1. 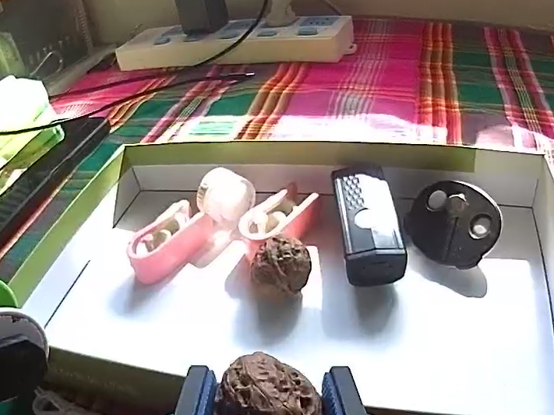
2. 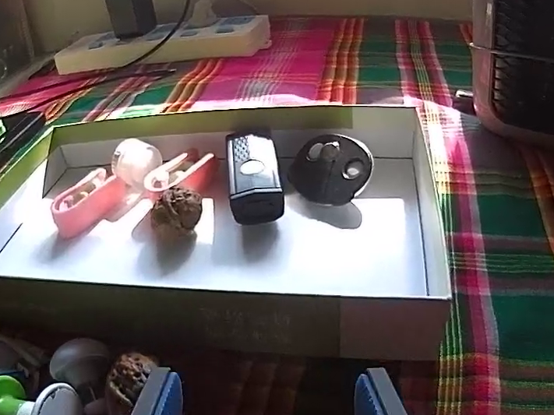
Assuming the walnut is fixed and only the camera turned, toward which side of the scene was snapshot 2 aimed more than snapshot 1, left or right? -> Right
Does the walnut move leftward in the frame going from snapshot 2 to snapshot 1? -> No
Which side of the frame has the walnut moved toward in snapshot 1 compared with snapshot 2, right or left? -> Right
